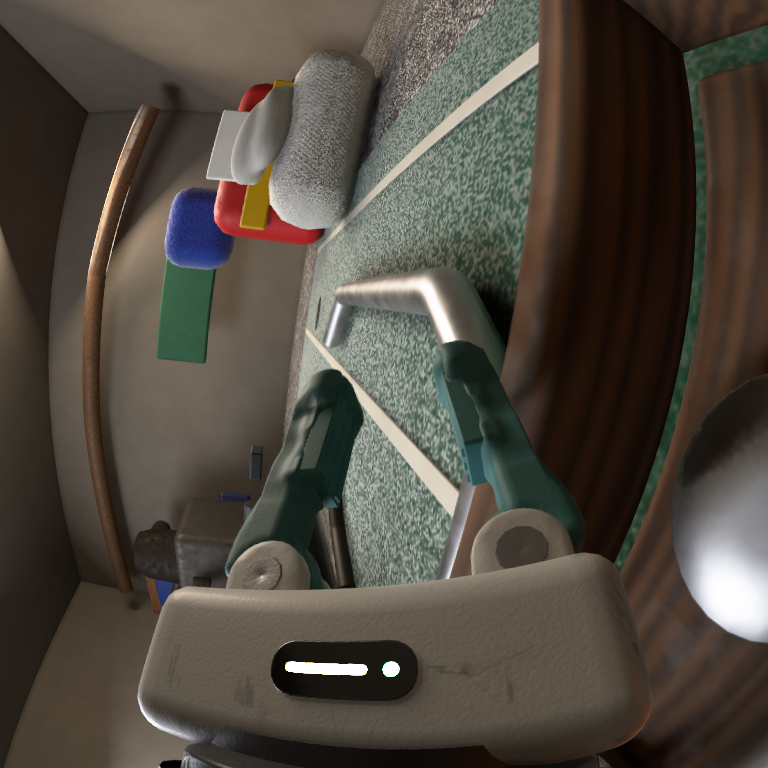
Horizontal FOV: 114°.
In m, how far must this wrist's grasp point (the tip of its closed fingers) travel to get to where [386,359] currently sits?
0.524

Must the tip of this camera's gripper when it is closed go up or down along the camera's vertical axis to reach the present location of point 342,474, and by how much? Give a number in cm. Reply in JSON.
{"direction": "down", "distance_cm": 2.4}

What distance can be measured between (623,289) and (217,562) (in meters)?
2.866

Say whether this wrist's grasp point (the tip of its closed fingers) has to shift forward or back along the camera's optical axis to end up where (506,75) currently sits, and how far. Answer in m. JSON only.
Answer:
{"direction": "forward", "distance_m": 0.189}

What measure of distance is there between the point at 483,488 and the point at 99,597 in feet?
17.532

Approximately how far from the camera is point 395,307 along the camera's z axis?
1.553 ft

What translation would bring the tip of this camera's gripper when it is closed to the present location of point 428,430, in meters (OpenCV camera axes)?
(0.049, 0.055, 0.333)

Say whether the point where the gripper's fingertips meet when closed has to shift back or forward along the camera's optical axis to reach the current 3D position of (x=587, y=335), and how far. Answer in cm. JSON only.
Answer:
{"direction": "back", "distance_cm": 1.9}

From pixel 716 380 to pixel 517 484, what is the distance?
0.454 ft

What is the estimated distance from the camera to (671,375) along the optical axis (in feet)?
0.397

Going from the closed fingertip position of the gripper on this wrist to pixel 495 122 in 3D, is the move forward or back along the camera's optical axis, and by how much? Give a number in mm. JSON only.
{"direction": "forward", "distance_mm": 223}

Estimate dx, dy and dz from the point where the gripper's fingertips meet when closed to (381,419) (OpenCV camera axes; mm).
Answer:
(-8, 56, 499)

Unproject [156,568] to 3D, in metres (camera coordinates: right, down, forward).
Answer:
(-1.817, 1.474, 2.481)

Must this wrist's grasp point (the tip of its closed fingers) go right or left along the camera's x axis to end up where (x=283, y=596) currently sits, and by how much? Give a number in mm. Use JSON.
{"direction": "left", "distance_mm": 19}

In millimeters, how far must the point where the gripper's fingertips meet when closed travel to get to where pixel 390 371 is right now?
495

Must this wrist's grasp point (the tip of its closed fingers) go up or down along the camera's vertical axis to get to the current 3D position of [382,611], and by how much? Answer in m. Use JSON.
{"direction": "down", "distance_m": 0.028}

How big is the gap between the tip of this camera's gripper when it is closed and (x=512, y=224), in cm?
26.8

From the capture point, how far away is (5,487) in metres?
2.117

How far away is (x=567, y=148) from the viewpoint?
9.3cm

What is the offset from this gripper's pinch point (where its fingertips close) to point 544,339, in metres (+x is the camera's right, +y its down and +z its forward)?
(0.042, -0.013, -0.019)
